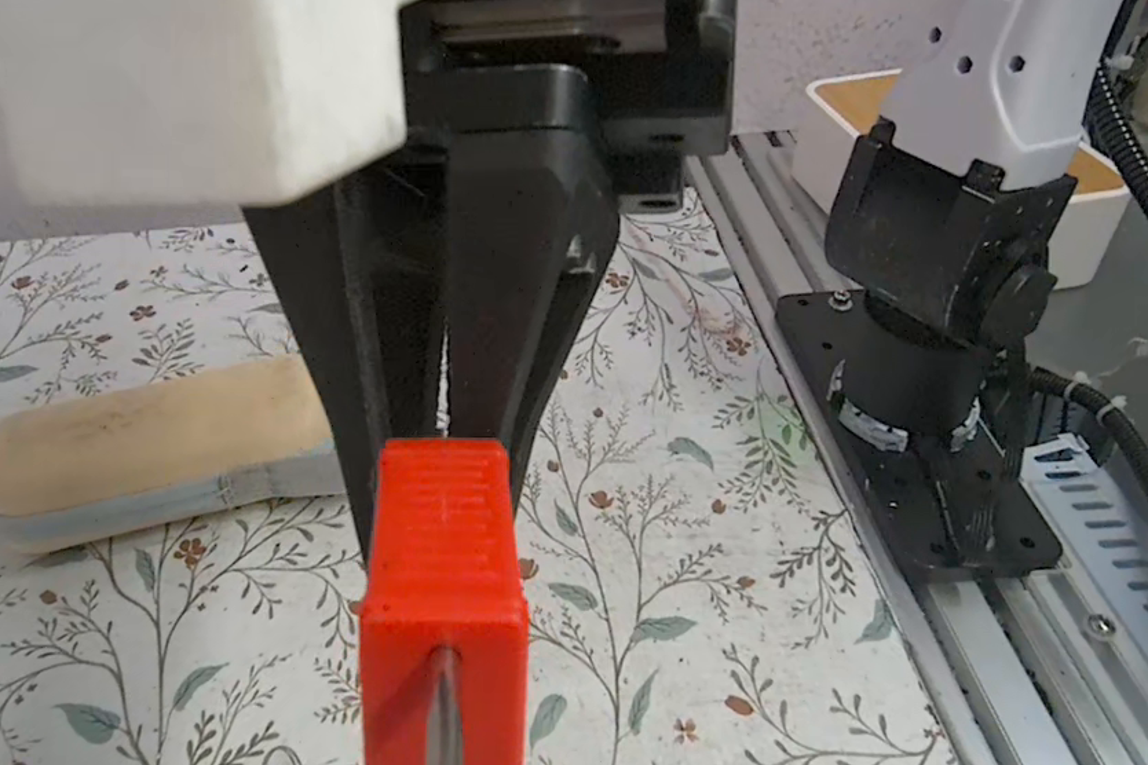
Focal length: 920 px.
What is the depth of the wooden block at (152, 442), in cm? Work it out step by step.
Actual span ~ 6.8 cm
Endpoints: (141, 386), (168, 521)
Span in the image = sqrt((168 - 141)**2 + (521 - 386)**2) = 138 px
Depth = focal length * actual span / span in the image = 920 * 6.8 / 138 = 45.3 cm
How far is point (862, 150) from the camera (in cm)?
40.8
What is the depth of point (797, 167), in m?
0.659
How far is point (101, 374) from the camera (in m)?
0.568
